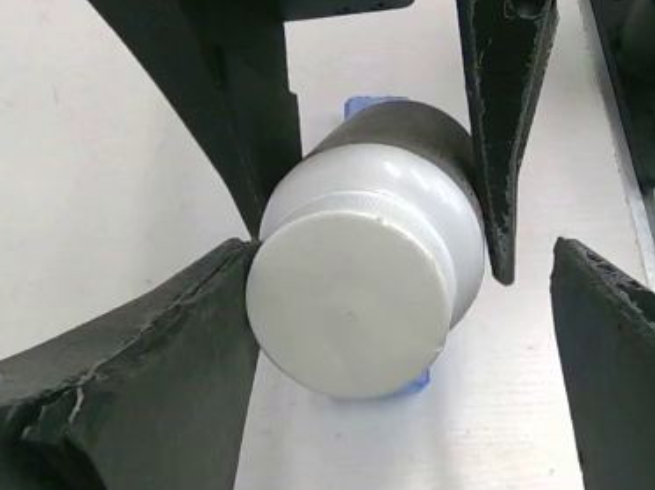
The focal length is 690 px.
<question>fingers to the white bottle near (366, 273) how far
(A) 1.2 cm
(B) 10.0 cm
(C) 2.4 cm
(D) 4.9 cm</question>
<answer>(C) 2.4 cm</answer>
